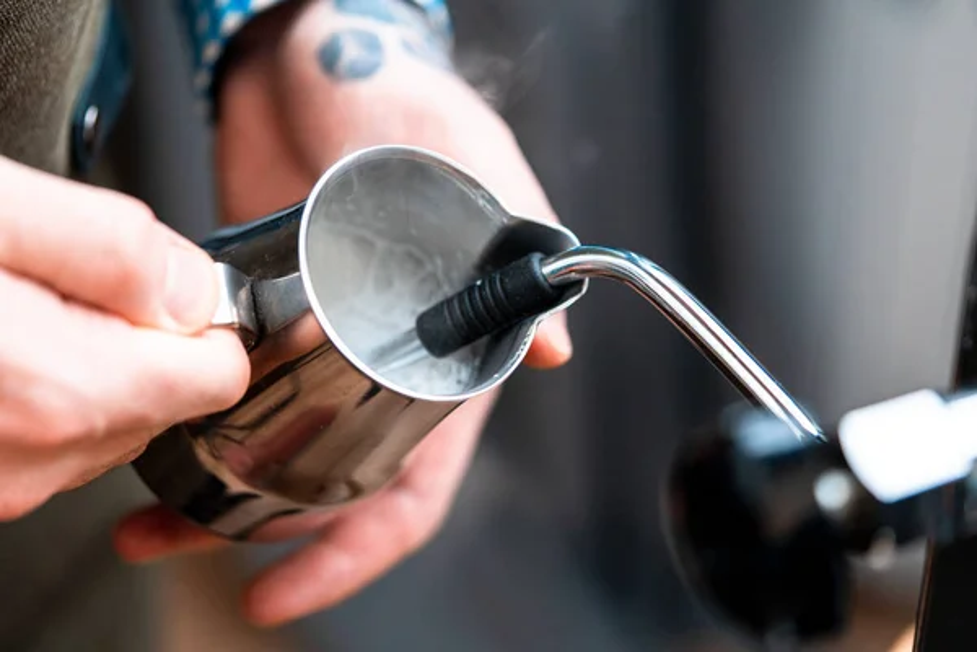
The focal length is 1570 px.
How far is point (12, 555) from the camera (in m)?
0.618
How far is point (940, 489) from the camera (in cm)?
35.8
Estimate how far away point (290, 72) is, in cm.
58.4
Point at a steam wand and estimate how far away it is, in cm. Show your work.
Position in the image: (551, 286)
Endpoints: (424, 312), (814, 422)
Span in pixels = sqrt((814 - 424)^2 + (422 - 312)^2) = 405 px
Actual span ≈ 10.9 cm
Distance = focal length * actual span / span in pixels = 1570 * 10.9 / 405 = 42.3 cm
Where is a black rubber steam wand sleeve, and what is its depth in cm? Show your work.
Position in the image: (489, 307)
Endpoints: (420, 339), (546, 279)
Span in pixels = sqrt((546 - 420)^2 + (339 - 279)^2) = 140 px
Actual span ≈ 3.8 cm
Distance = focal length * actual span / span in pixels = 1570 * 3.8 / 140 = 42.6 cm
